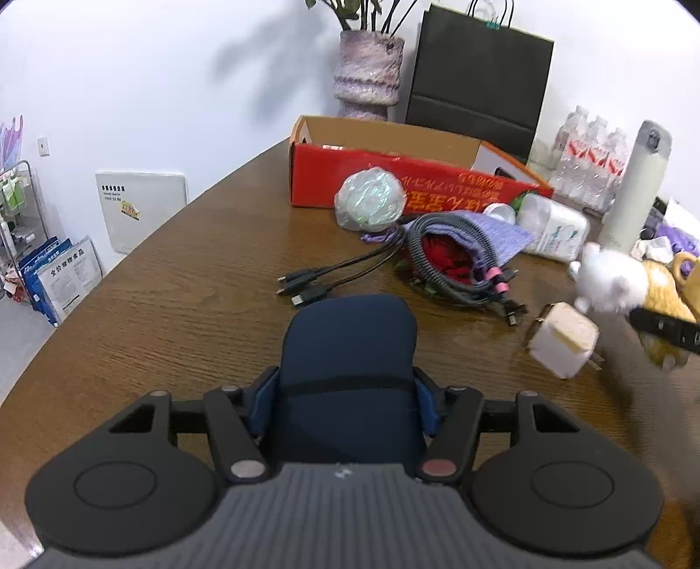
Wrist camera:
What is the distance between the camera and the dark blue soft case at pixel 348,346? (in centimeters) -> Roughly 12.5 cm
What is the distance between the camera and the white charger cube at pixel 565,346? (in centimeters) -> Roughly 18.3 cm
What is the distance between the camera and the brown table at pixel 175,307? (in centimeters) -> Roughly 20.6 cm
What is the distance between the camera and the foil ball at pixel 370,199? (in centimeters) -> Roughly 27.9 cm
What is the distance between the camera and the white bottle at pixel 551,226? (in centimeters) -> Roughly 30.1 cm
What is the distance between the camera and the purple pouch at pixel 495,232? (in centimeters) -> Roughly 28.2 cm
